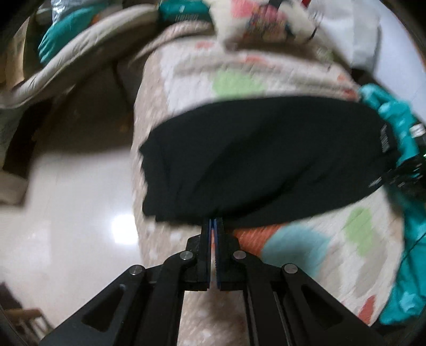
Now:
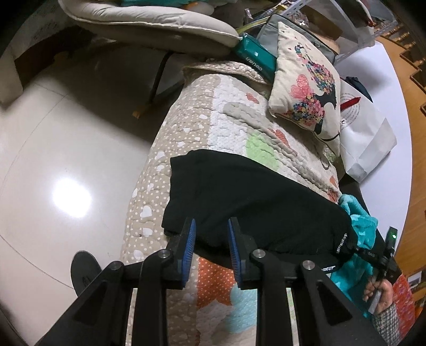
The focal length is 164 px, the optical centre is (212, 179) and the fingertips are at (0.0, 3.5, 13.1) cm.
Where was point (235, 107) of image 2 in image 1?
[186, 64]
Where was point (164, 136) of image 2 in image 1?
[136, 132]
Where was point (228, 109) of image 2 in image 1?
[179, 70]
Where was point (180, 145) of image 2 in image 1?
[148, 130]
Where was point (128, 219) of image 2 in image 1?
[136, 223]
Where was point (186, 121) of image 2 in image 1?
[146, 105]
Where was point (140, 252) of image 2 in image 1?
[153, 251]
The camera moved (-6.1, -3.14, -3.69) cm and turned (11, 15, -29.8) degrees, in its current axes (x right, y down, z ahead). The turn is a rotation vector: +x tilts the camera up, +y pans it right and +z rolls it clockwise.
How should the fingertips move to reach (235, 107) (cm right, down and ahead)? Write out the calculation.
In image 1: (186, 64)
Lens distortion: too large to triangulate
Depth by eye ≈ 31.8 cm
Right of the camera ≈ 4.7 cm
Down from the camera ≈ -15.0 cm
From the fingertips = (right, down, depth) - fingertips = (4.7, -15.0, 31.8) - (0.0, 3.5, 13.1) = (4.7, -18.5, 18.7) cm
Is that point where the fingertips would close? no
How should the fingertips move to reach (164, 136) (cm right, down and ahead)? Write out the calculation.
In image 1: (136, 132)
Lens distortion: large, but it has little effect on this depth
With the camera's turn undone = (136, 132) rotated by (-11, -15, 29.8) degrees = (115, 114)
Parallax in x = 115 - 164 = -49 px
Pixels from centre = 115 - 212 = -97 px
Depth = (focal length × move right - pixels from centre × move ahead) / parallax = (164 × (-6.1) - (-97) × (-3.69)) / (-49) = (-1000.4 - 357.93) / (-49) = -1358.33 / (-49) = 27.7 cm
Right of the camera ≈ -8.6 cm
Down from the camera ≈ -7.6 cm
From the fingertips = (right, down, depth) - fingertips = (-8.6, -7.6, 27.7) - (0.0, 3.5, 13.1) = (-8.6, -11.1, 14.6) cm
Is that point where the fingertips would close? no
